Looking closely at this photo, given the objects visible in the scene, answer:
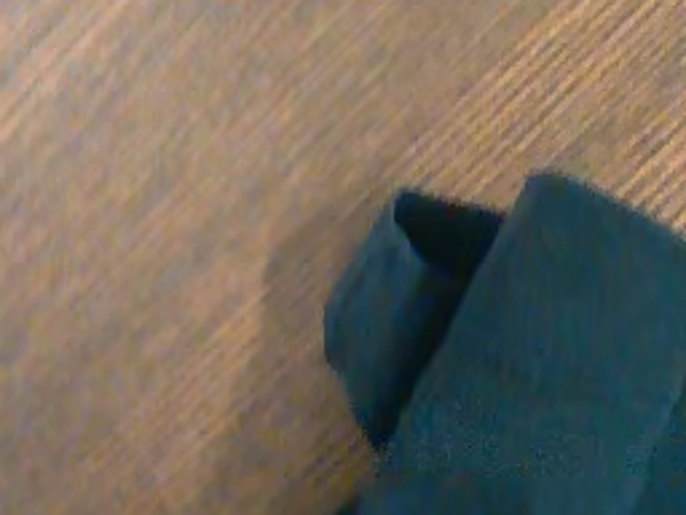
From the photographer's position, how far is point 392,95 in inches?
6.37

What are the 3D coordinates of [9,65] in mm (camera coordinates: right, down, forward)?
(-67, -39, 186)

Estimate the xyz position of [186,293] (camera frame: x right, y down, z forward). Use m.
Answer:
(-0.029, 0.007, 0.169)

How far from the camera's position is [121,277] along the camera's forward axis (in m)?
0.173

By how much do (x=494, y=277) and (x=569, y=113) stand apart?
0.121ft

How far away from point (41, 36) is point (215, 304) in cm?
6.7

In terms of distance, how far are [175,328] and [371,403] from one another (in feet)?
0.143

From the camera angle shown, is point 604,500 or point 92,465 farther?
point 92,465

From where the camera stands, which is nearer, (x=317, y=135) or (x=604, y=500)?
(x=604, y=500)

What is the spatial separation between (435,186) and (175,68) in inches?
2.25

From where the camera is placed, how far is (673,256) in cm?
12.8

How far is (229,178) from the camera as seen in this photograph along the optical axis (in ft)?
0.555

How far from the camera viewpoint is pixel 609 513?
0.417ft

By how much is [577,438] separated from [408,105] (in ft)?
0.223

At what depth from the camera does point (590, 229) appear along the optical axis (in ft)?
0.432

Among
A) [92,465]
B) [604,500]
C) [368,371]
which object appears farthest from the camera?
[92,465]

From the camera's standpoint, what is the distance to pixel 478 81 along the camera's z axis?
15.7 centimetres

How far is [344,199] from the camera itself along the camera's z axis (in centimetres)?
16.2

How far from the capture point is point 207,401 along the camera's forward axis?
0.165m

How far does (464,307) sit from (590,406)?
0.081 feet

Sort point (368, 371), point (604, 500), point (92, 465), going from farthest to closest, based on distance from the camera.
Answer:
point (92, 465)
point (368, 371)
point (604, 500)

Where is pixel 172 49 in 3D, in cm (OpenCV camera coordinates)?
(-3.3, -4.0, 17.6)
